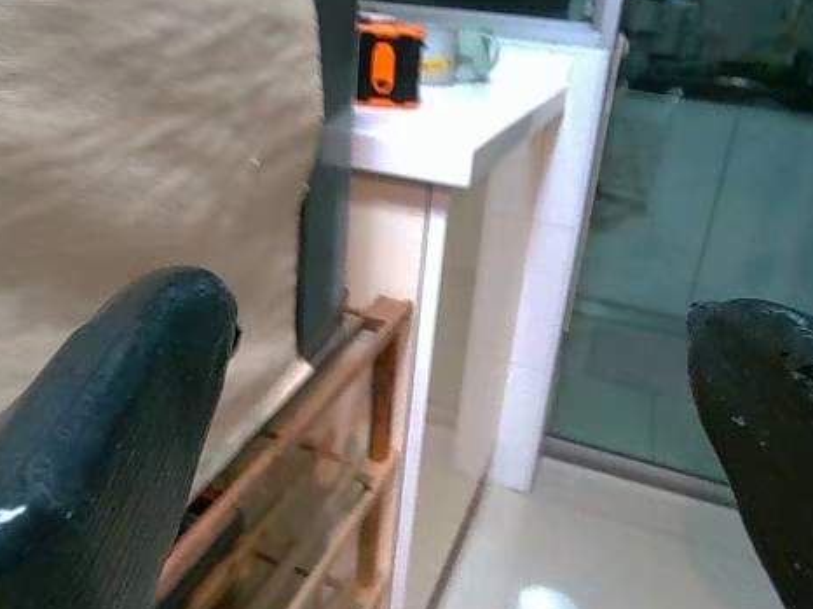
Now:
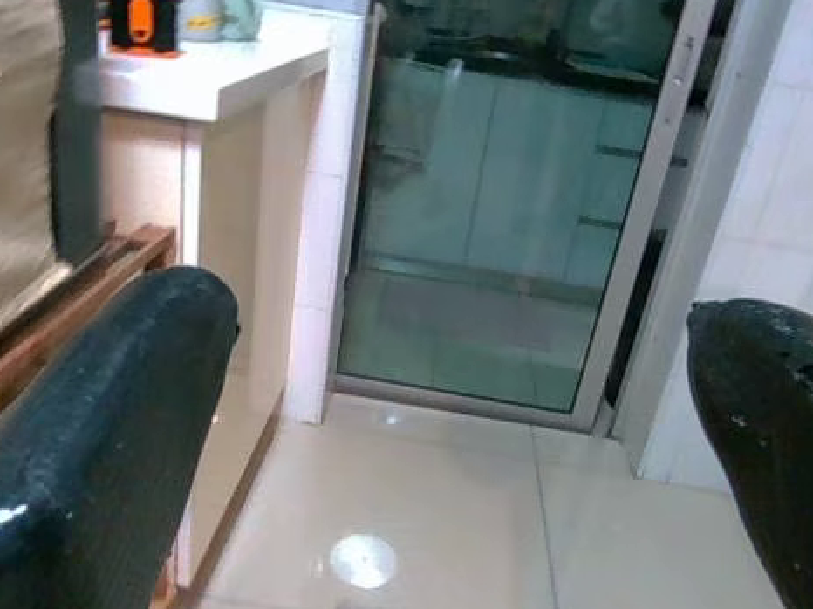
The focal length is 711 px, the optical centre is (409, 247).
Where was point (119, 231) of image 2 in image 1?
[352, 303]
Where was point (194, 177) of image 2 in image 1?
[437, 247]
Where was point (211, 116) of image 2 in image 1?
[464, 181]
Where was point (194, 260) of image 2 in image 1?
[429, 340]
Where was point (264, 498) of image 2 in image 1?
[471, 573]
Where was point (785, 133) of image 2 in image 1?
out of view
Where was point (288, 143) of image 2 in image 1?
[516, 193]
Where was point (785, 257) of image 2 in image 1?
out of view
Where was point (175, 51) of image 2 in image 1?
[415, 101]
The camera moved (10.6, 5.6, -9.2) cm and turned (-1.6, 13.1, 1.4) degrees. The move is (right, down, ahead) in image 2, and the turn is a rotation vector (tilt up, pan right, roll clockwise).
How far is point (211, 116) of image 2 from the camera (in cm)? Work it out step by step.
In image 1: (464, 181)
Lens distortion: small
With the camera's turn undone = (464, 181) rotated by (1.6, -13.1, -1.4) degrees = (299, 161)
Shift in x = 299 - 211 = 88 px
Pixels from centre = 299 - 409 = -110 px
Depth = (focal length * move right - pixels from centre * move ahead) / shift = (711 * 10.6 - (-110) * (-9.2)) / 88 = (7536.6 - 1012) / 88 = 6524.6 / 88 = 74.1 cm
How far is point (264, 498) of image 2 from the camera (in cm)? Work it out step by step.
In image 1: (471, 573)
Lens distortion: small
With the camera's turn undone = (471, 573) rotated by (1.6, -13.1, -1.4) degrees = (316, 551)
Shift in y = 551 - 498 = 53 px
Pixels from centre = 551 - 247 = 304 px
Depth = (focal length * move down - pixels from centre * move ahead) / shift = (711 * 5.6 - 304 * (-9.2)) / 53 = (3981.6 - (-2796.8)) / 53 = 6778.4 / 53 = 127.9 cm
